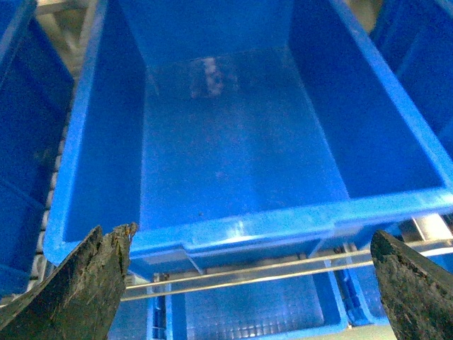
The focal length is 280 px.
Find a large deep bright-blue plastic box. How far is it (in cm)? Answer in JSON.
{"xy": [249, 129], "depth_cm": 49.3}
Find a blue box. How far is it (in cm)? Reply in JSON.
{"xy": [35, 79], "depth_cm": 46.4}
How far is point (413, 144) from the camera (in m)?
0.254
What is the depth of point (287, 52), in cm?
58.9
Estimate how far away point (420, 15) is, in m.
0.394
